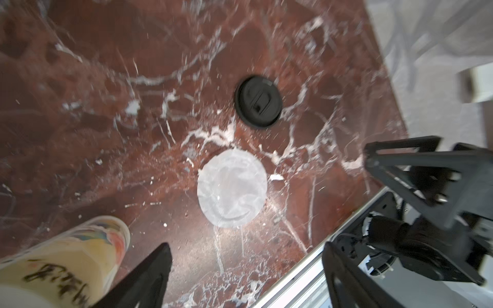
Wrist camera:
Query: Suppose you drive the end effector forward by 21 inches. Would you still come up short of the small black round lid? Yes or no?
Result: no
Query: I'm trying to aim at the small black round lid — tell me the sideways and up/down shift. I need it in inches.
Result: Go 0.8 inches right and 1.5 inches up.
